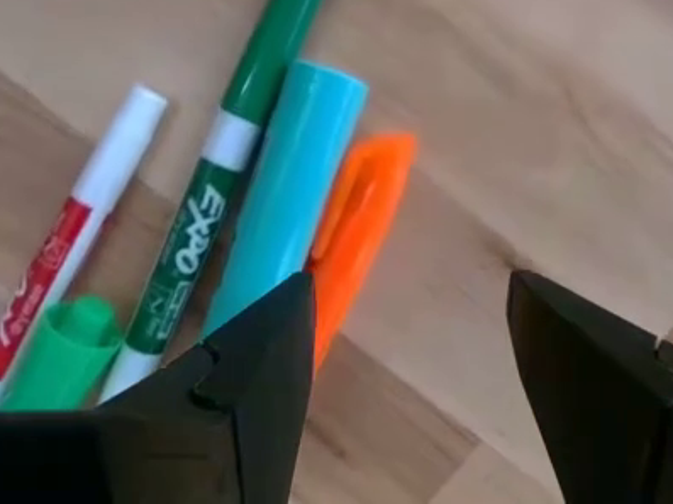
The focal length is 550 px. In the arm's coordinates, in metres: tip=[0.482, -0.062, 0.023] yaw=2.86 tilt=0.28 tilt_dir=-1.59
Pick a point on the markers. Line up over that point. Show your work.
Markers: pixel (295, 162)
Going straight down, the gripper lands at: (415, 266)
Offset right in the image: about -0.027 m
Offset up in the image: about 0.025 m
Image right, in the arm's axes = (cos(yaw), sin(yaw)) = (cos(2.86), sin(2.86)) = (-0.961, 0.278)
Image up, in the arm's axes = (-sin(yaw), cos(yaw)) = (-0.278, -0.961)
Move = offset right * image right + offset up * image up = -0.027 * (-0.961, 0.278) + 0.025 * (-0.278, -0.961) = (0.019, -0.032) m
Goal = tip + move = (0.482, -0.062) + (0.019, -0.032) = (0.501, -0.094) m
Length of the move = sqrt(0.019^2 + (-0.032)^2) = 0.037 m
Lined up to begin with (within 0.02 m)? 0.037 >= 0.02, so no
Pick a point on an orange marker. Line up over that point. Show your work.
Orange marker: pixel (355, 240)
Going straight down, the gripper lands at: (415, 266)
Offset right in the image: about -0.014 m
Offset up in the image: about 0.008 m
Image right, in the arm's axes = (cos(yaw), sin(yaw)) = (cos(2.86), sin(2.86)) = (-0.961, 0.278)
Image up, in the arm's axes = (-sin(yaw), cos(yaw)) = (-0.278, -0.961)
Move = offset right * image right + offset up * image up = -0.014 * (-0.961, 0.278) + 0.008 * (-0.278, -0.961) = (0.011, -0.012) m
Goal = tip + move = (0.482, -0.062) + (0.011, -0.012) = (0.493, -0.074) m
Length of the move = sqrt(0.011^2 + (-0.012)^2) = 0.016 m
Lined up to begin with (within 0.02 m)? 0.016 < 0.02, so yes
